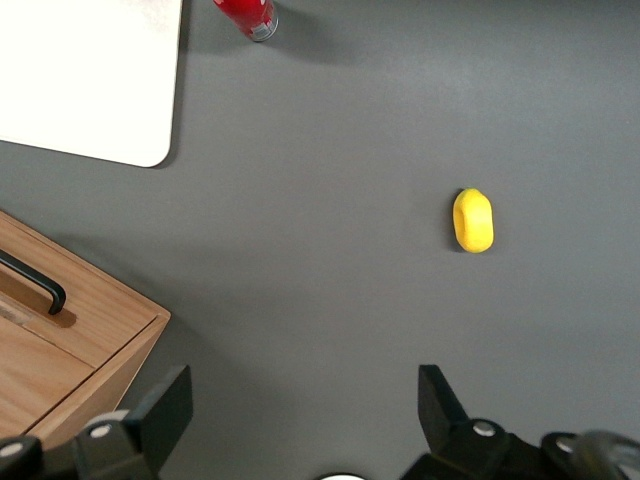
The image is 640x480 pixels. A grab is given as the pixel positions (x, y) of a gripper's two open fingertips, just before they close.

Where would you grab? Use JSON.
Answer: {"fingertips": [[445, 201], [496, 239]]}

